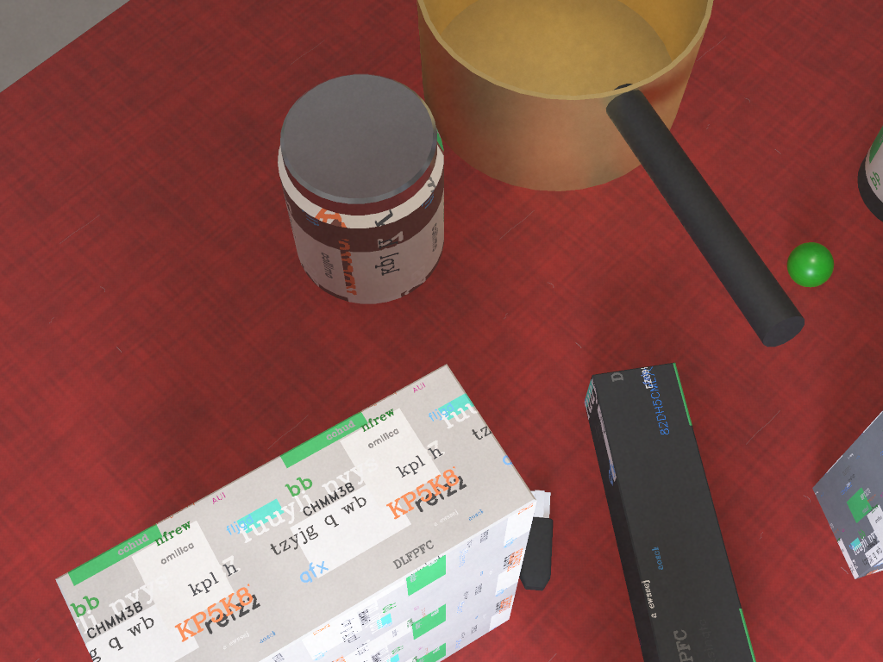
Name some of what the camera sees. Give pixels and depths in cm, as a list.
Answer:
- plug (538, 546): 61.0 cm

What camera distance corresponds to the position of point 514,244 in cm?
70.2

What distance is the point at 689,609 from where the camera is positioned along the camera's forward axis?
567mm

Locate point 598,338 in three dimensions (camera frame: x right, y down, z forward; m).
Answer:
(0.090, 0.004, 0.675)

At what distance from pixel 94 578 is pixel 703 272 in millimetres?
414

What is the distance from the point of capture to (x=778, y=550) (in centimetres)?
62.1

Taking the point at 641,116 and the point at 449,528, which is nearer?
the point at 449,528

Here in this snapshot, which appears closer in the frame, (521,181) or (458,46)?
(521,181)

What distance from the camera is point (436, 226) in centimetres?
64.8

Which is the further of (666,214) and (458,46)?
(458,46)

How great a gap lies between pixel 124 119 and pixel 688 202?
36.6 centimetres

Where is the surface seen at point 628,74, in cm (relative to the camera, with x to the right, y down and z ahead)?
(12.0, -16.4, 75.1)

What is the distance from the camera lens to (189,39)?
76.9cm

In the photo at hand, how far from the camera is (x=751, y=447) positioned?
0.645m

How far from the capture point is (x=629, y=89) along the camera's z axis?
63.4cm

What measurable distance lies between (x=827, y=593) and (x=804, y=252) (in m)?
0.192

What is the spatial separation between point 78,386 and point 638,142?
1.112ft

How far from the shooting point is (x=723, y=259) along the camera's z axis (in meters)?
0.567
